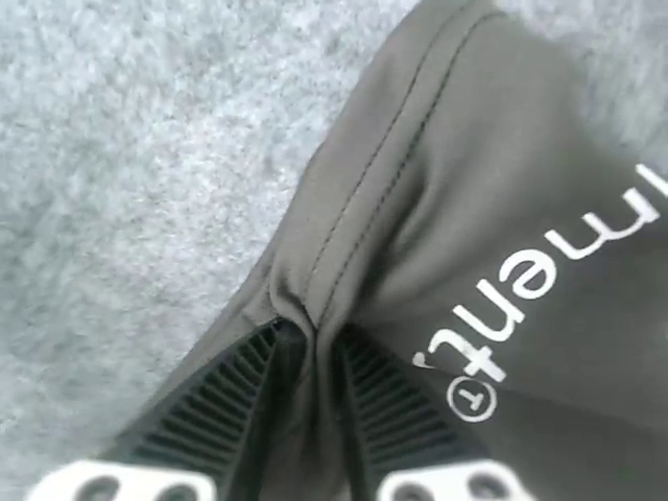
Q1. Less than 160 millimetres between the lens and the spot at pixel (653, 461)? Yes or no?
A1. yes

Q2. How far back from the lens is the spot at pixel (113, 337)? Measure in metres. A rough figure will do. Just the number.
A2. 0.13

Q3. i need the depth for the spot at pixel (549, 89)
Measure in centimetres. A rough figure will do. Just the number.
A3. 11

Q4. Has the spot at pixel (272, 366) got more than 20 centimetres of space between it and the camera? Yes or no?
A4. no

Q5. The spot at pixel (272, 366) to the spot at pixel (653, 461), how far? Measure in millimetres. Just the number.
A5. 96

